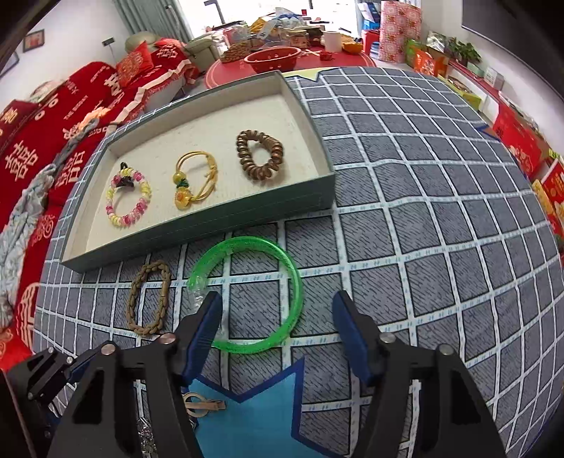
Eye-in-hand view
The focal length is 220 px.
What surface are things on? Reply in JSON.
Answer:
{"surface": "table with a grey checked cloth"}
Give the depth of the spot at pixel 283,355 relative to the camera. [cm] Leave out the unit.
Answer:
11.2
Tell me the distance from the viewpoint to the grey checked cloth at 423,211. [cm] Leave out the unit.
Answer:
14.0
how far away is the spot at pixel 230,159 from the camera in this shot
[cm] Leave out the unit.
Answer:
19.8
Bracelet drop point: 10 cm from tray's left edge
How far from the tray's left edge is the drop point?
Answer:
The drop point is 10 cm from the tray's left edge.
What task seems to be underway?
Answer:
Sorting bracelets into a tray
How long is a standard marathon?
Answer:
A standard marathon is about 42.2 kilometres long.
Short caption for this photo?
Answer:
Gripper over bracelets on a table
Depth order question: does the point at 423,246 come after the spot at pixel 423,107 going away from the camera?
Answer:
No.
